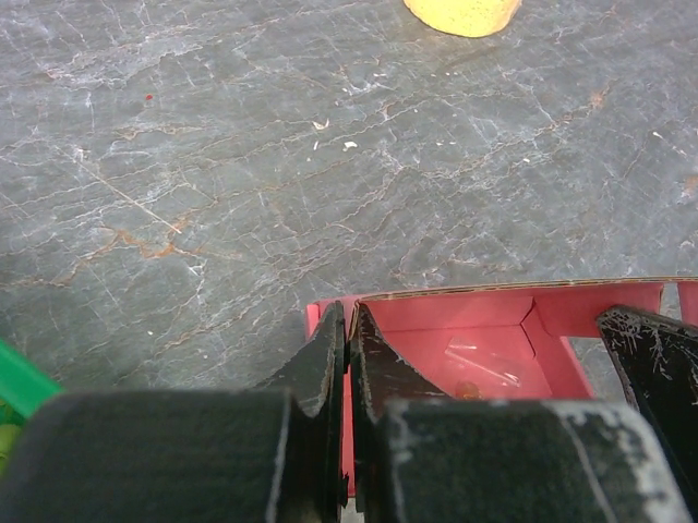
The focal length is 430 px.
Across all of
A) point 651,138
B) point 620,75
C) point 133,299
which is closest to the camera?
point 133,299

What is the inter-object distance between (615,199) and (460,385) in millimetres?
193

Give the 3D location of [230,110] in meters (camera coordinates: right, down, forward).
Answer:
(-0.082, -0.100, 0.279)

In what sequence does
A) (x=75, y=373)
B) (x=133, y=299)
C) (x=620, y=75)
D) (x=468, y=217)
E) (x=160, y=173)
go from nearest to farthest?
(x=75, y=373)
(x=133, y=299)
(x=160, y=173)
(x=468, y=217)
(x=620, y=75)

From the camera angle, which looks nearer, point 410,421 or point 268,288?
point 410,421

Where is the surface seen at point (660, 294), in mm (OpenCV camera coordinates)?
(116, 12, 161)

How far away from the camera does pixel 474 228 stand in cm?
27.3

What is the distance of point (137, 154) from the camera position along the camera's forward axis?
0.821 ft

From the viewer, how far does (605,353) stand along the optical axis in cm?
24.9

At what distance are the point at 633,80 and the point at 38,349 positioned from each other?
487 millimetres

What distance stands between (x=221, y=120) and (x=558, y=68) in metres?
0.293

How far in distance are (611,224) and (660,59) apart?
23.6cm

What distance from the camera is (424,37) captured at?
35.4 centimetres

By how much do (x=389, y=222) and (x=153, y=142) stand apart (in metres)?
0.151

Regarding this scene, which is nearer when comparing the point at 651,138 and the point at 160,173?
the point at 160,173

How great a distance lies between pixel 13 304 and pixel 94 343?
0.043 m

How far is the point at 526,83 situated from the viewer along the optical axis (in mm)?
352

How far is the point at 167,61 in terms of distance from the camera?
0.288 metres

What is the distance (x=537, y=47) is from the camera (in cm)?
38.0

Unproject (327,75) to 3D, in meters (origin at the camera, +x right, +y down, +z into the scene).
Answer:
(-0.020, -0.137, 0.311)

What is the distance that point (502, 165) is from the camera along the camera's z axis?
30.4cm

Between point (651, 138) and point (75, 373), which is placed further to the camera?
point (651, 138)

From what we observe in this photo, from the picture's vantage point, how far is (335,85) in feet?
1.010
